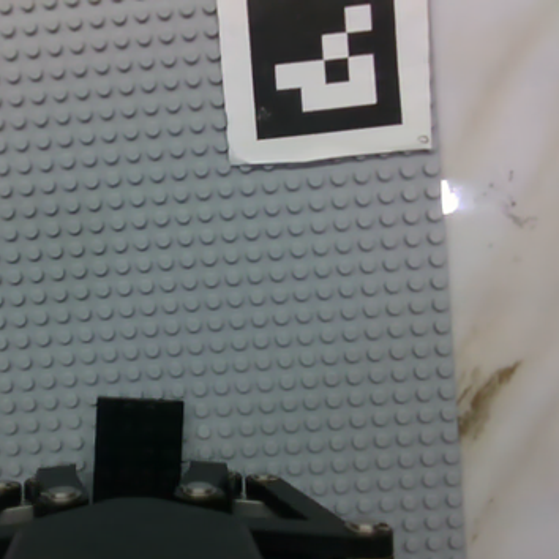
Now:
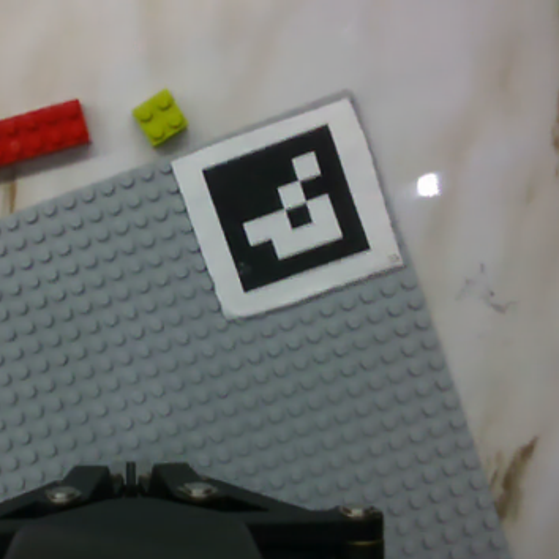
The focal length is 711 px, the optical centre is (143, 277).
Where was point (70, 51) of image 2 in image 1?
out of view
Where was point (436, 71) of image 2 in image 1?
out of view
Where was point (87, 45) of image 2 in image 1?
out of view
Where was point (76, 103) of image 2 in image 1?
out of view
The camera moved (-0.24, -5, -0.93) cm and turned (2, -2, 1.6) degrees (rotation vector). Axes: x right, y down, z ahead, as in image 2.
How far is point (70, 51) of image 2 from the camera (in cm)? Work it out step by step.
Match in image 1: out of view, so can't triangulate
Depth by eye ~ 26.5 cm
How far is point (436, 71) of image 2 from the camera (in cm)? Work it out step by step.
Match in image 1: out of view, so can't triangulate
Depth by eye ~ 25.6 cm
